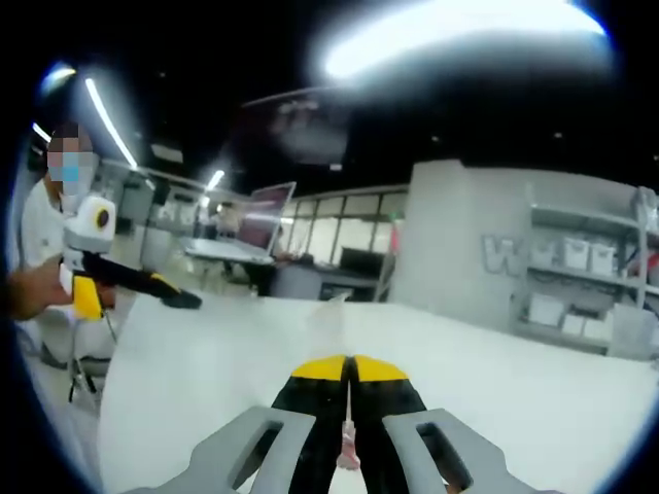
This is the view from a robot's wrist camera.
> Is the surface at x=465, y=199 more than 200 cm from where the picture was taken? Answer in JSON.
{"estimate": true}
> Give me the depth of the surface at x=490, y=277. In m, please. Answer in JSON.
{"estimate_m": 2.533}
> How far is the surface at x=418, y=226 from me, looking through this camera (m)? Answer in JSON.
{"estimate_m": 3.331}
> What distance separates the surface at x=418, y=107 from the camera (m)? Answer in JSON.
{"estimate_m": 2.224}
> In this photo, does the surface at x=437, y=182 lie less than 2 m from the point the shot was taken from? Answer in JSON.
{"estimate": false}
